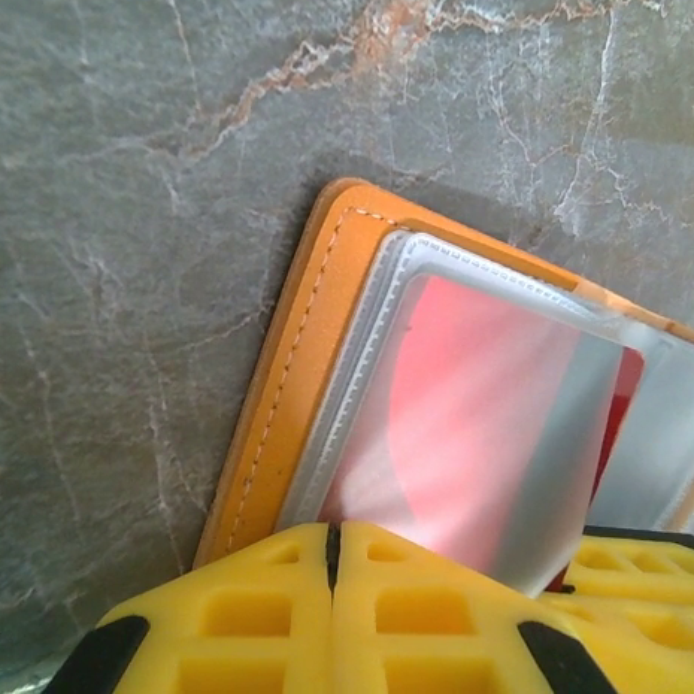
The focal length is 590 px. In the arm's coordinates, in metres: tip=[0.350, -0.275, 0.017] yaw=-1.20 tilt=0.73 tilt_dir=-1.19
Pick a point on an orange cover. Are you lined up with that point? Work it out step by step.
Orange cover: pixel (354, 212)
Going straight down, the gripper lands at: (294, 524)
Offset right in the picture ≈ 0.009 m
Offset up in the picture ≈ 0.053 m
Picture right, in the arm's axes = (cos(yaw), sin(yaw)) = (cos(-1.20), sin(-1.20)) = (0.362, -0.932)
Picture up, in the arm's axes = (-sin(yaw), cos(yaw)) = (0.932, 0.362)
Move = offset right × picture right + offset up × picture up = 0.009 × (0.362, -0.932) + 0.053 × (0.932, 0.362) = (0.053, 0.011) m
Target = tip + move = (0.350, -0.275) + (0.053, 0.011) = (0.403, -0.264) m
Length of the move = √(0.053² + 0.011²) = 0.054 m
Lined up (within 0.02 m)? 0.054 ≥ 0.02, so no
